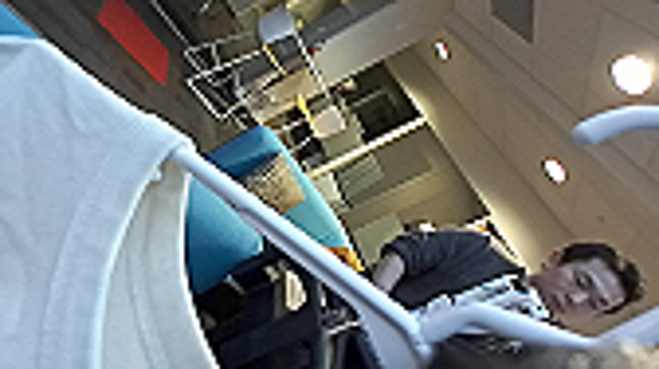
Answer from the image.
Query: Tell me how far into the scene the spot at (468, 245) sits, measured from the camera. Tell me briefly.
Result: Looks like 39.4 inches.
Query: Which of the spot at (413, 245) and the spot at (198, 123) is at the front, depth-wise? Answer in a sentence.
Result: The spot at (413, 245) is nearer.
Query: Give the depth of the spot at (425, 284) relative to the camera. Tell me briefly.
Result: Close to 39.3 inches.
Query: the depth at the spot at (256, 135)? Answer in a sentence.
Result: Its depth is about 64.5 inches.
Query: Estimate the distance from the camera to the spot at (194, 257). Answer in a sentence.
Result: I'd say 32.5 inches.
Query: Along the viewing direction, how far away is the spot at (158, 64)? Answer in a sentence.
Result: The camera is 103.6 inches from the spot at (158, 64).
